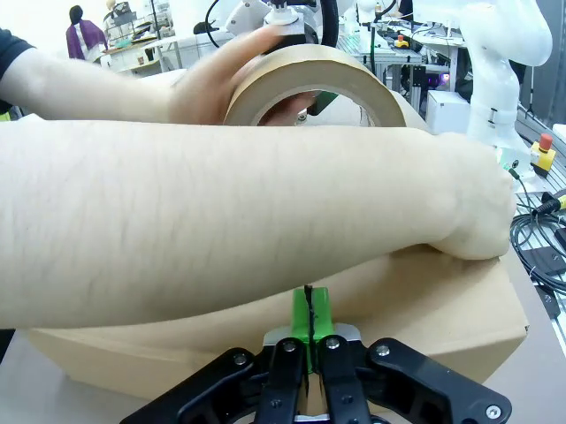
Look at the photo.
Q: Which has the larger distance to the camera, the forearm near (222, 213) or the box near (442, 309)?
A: box
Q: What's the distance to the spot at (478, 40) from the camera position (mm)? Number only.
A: 510
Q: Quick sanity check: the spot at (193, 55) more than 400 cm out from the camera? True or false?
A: false
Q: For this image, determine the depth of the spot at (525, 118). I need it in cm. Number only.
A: 274.5
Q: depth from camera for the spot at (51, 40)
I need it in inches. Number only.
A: 136.9
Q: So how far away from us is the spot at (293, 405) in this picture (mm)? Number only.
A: 73
